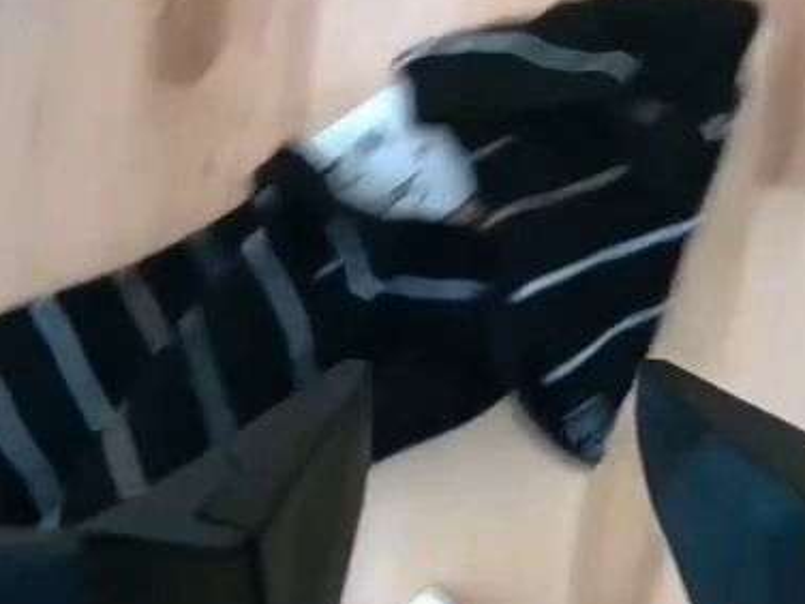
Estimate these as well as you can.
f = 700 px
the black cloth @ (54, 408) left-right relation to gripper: Left
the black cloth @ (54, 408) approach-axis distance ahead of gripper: 1.8in
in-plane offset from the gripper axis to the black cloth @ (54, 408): Left 4.1in and down 1.2in
